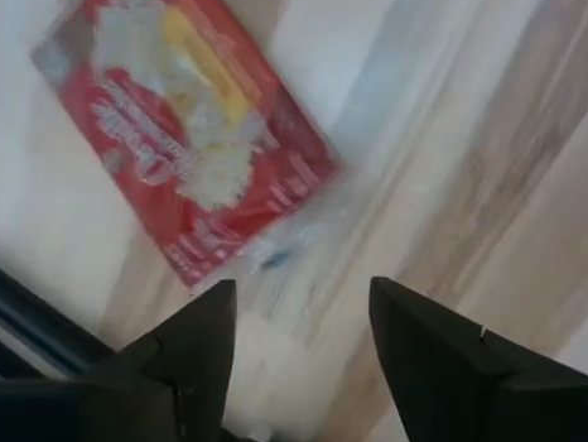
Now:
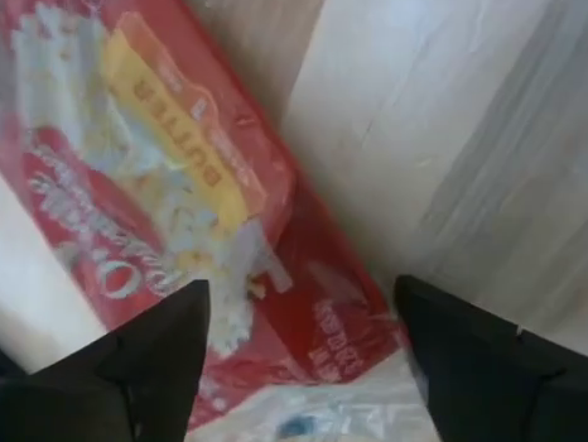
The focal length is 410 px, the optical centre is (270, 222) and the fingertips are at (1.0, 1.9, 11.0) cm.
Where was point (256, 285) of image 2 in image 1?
[256, 145]
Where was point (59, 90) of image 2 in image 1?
[130, 42]
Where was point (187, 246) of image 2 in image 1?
[206, 140]
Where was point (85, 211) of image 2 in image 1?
[135, 122]
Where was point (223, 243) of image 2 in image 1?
[233, 130]
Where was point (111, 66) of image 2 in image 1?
[169, 27]
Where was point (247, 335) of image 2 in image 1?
[248, 185]
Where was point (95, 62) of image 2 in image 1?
[159, 25]
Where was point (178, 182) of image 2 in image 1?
[204, 97]
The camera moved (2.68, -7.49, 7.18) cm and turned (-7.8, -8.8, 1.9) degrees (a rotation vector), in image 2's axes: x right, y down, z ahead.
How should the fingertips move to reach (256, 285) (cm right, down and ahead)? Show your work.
In image 1: (256, 145)
Lens distortion: small
Corrected for the turn = (256, 145) rotated by (7.8, 8.8, -1.9) degrees = (316, 84)
Parallax in y = 84 - 285 = -201 px
Pixels from centre = 84 - 222 = -138 px
Depth = (focal length * move down - pixels from centre * move ahead) / parallax = (410 * (-7.49) - (-138) * 7.18) / (-201) = (-3070.9 - (-990.84)) / (-201) = -2080.06 / (-201) = 10.3 cm
Right of the camera = (x - centre x) * depth / focal length = (256 - 270) * 10.3 / 410 = -0.4 cm
Down from the camera = (y - centre y) * depth / focal length = (285 - 222) * 10.3 / 410 = 1.6 cm
From the fingertips = (right, down, depth) - fingertips = (-0.4, 1.6, 10.3) - (1.0, 1.9, 11.0) = (-1.4, -0.3, -0.7) cm
If I closed now, would that point be between the fingertips? yes
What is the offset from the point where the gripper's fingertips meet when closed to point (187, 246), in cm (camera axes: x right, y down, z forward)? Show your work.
In image 1: (206, 140)
Lens distortion: small
Corrected for the turn = (206, 140) rotated by (7.8, 8.8, -1.9) degrees = (265, 83)
Parallax in y = 83 - 246 = -163 px
Pixels from centre = 83 - 222 = -139 px
Depth = (focal length * move down - pixels from centre * move ahead) / parallax = (410 * (-7.49) - (-139) * 7.18) / (-163) = (-3070.9 - (-998.02)) / (-163) = -2072.88 / (-163) = 12.7 cm
Right of the camera = (x - centre x) * depth / focal length = (187 - 270) * 12.7 / 410 = -2.6 cm
Down from the camera = (y - centre y) * depth / focal length = (246 - 222) * 12.7 / 410 = 0.7 cm
From the fingertips = (right, down, depth) - fingertips = (-2.6, 0.7, 12.7) - (1.0, 1.9, 11.0) = (-3.6, -1.2, 1.7) cm
If I closed now, would that point be between the fingertips? no
